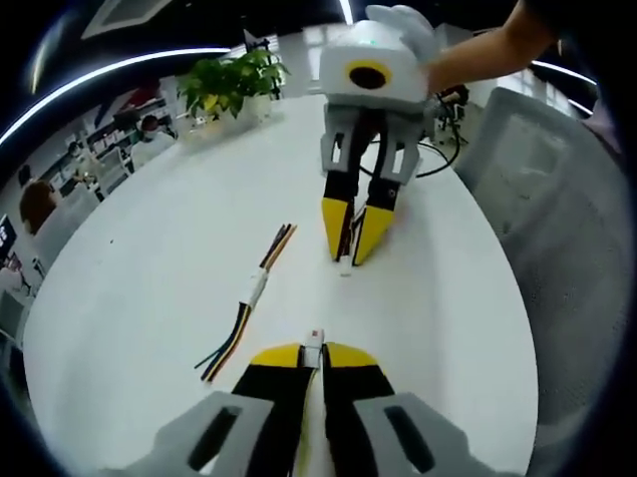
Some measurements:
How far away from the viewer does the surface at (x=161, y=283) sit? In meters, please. Roughly 0.178 m.
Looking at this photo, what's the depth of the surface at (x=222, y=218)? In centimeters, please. Roughly 24.7 cm.
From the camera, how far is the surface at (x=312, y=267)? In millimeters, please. Roughly 175 mm.
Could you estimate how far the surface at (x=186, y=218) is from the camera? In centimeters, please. Roughly 26.3 cm.
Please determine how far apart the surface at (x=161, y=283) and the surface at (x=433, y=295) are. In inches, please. Roughly 10.2 in.
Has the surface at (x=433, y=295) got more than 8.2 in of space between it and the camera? No.
